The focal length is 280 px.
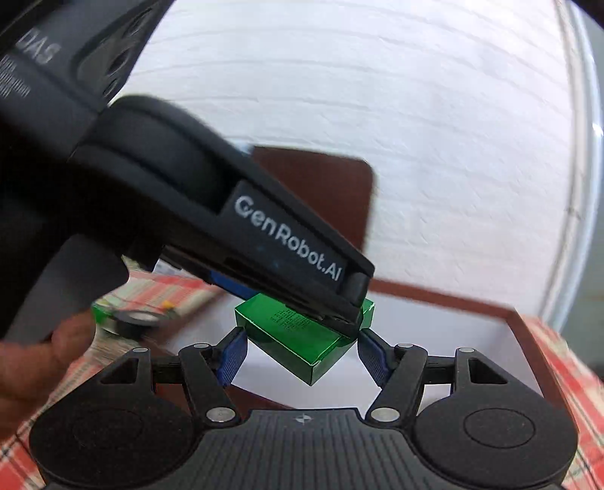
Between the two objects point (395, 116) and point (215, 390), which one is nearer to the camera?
point (215, 390)

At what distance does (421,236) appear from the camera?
17.25 inches

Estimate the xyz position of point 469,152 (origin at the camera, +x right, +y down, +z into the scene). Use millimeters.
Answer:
(269, -186, 381)

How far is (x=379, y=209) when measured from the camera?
431 millimetres

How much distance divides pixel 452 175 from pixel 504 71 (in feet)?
0.832

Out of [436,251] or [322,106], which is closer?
[322,106]

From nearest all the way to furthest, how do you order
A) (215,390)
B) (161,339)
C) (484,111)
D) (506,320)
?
(215,390), (161,339), (506,320), (484,111)

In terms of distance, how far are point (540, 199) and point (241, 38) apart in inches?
24.60

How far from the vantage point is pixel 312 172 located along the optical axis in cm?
40.4

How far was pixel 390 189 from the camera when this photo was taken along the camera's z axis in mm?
420

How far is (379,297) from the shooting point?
0.254 metres

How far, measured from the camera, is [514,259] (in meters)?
0.429

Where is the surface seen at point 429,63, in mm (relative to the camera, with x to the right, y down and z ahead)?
(203, -335, 341)

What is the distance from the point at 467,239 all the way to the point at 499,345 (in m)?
0.265

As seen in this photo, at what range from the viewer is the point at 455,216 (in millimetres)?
420

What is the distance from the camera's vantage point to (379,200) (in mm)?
426

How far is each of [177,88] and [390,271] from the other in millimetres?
512

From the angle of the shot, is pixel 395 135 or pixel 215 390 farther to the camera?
pixel 395 135

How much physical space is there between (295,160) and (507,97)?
40.9 centimetres

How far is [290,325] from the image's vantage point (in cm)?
12.0

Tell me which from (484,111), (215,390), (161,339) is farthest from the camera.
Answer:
(484,111)

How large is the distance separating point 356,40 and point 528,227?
45.8 centimetres

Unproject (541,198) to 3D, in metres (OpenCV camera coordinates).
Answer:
(0.446, -0.125, 0.381)
